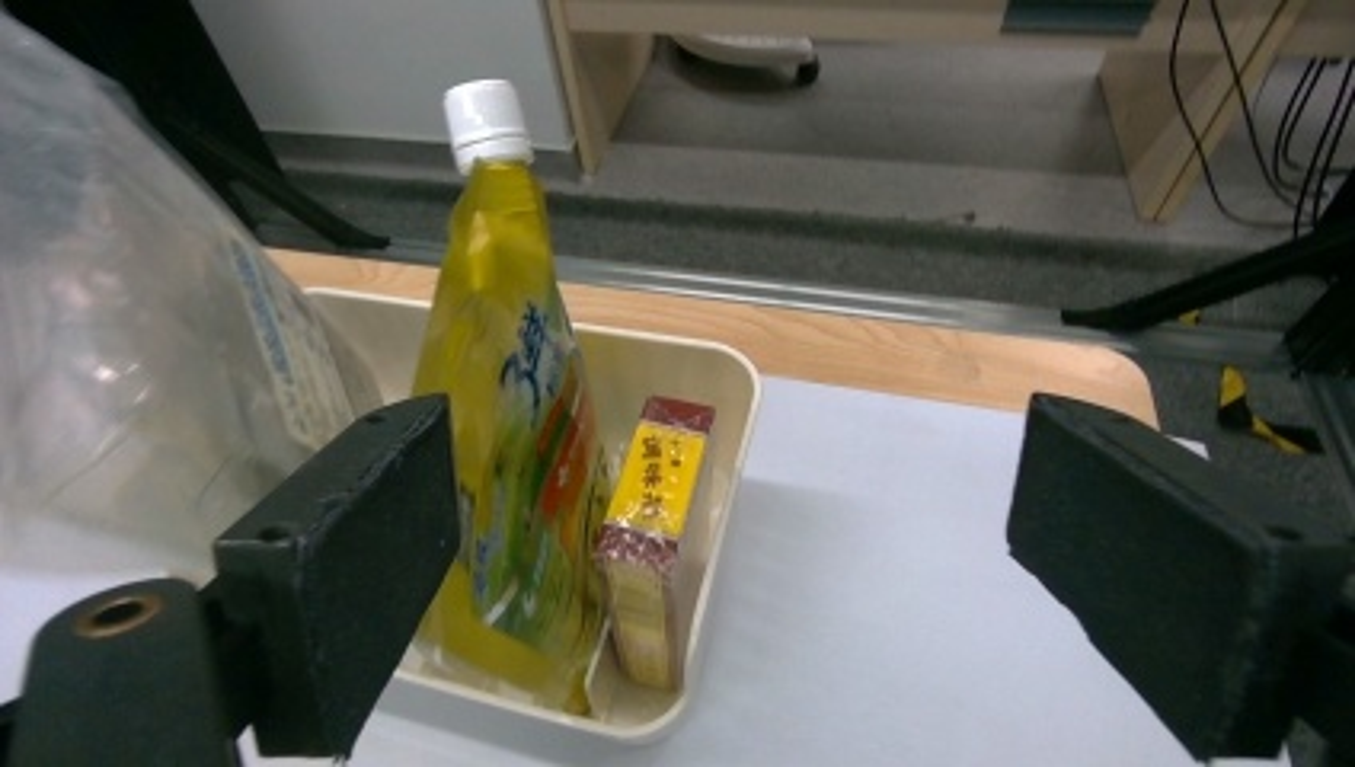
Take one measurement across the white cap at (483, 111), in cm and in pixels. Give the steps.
True span ≈ 2.2 cm
Edge pixels: (477, 80), (494, 158)
Span in the image = √((494 − 477)² + (158 − 80)²) = 80 px
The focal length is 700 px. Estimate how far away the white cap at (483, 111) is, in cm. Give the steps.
Depth = focal length × true span ÷ span in the image = 700 × 2.2 ÷ 80 = 19.3 cm
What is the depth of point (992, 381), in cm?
39.8
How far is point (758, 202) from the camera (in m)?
1.44
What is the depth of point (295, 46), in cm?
143.5
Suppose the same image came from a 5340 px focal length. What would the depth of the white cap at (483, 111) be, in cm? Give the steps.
Depth = focal length × true span ÷ span in the image = 5340 × 2.2 ÷ 80 = 146.9 cm
